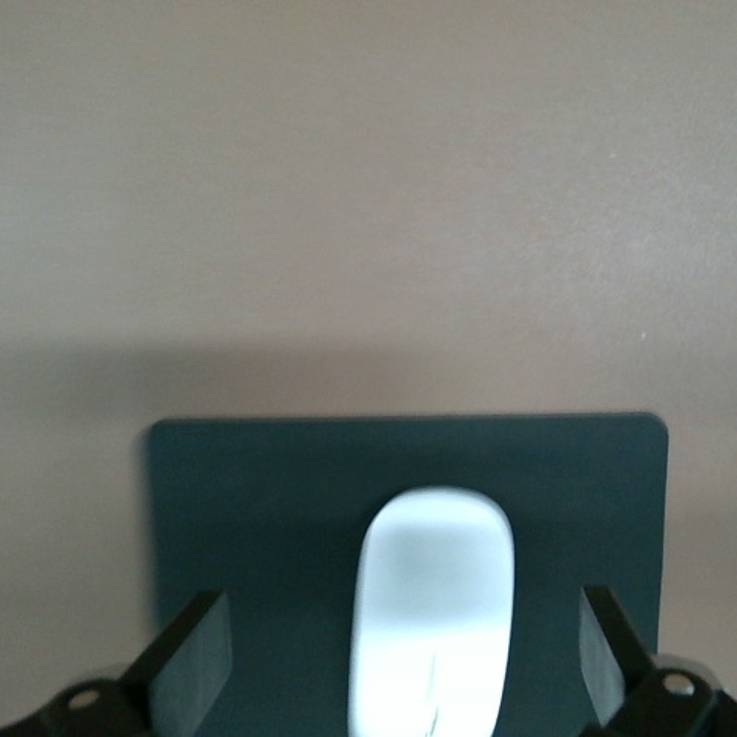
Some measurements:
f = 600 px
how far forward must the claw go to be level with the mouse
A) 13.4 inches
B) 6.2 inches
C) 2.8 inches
C
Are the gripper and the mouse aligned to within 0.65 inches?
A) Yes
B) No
B
